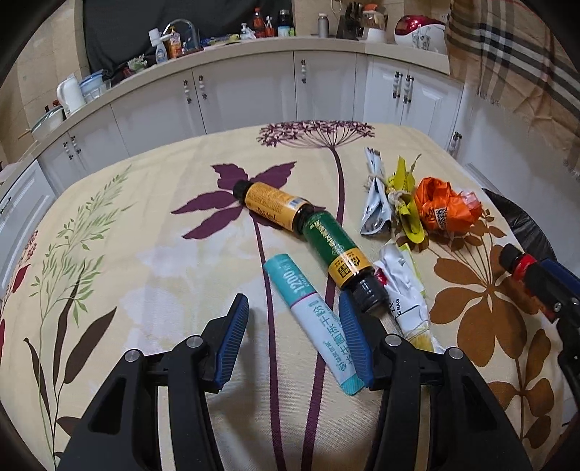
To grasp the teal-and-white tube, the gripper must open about 0.7 inches.
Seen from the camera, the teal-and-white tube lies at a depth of 4.4 inches.
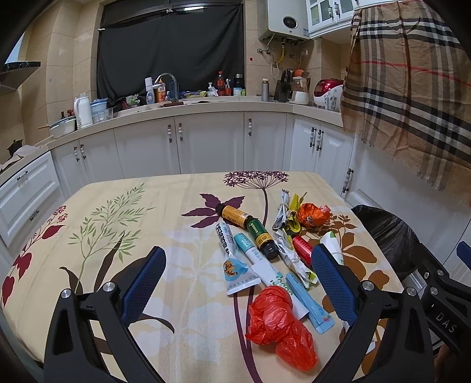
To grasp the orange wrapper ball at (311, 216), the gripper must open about 1.4 inches.
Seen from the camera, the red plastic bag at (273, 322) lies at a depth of 5.0 inches.
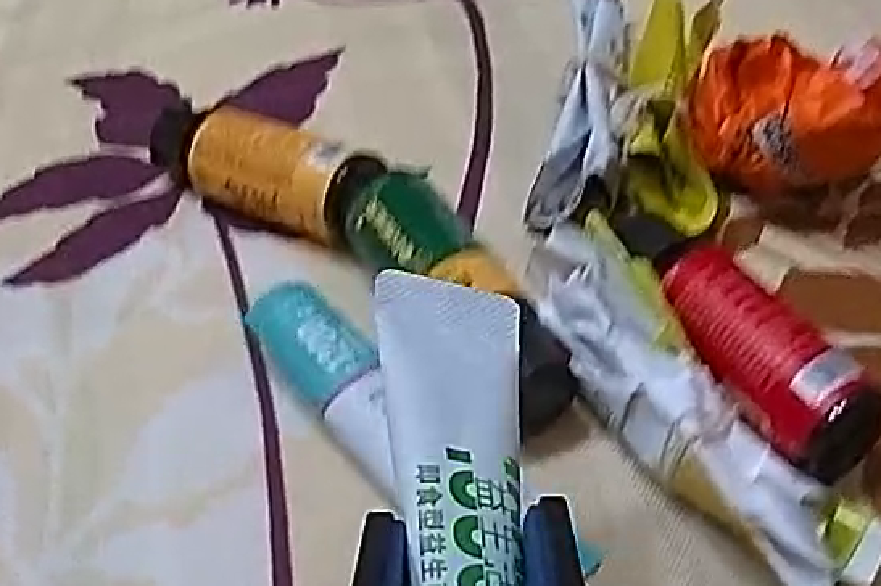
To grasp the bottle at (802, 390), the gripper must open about 0.8 inches.
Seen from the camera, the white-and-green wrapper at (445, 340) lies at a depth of 5.6 inches.
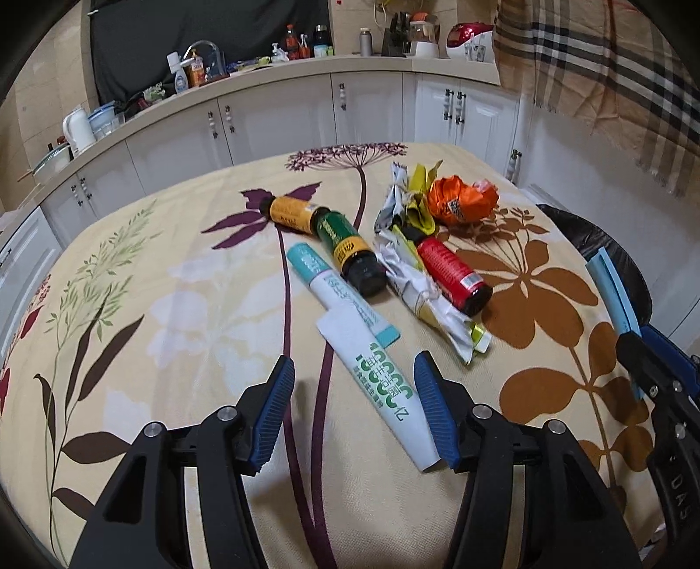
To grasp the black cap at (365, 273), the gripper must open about 0.8 inches.
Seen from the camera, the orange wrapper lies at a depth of 7.2 inches.
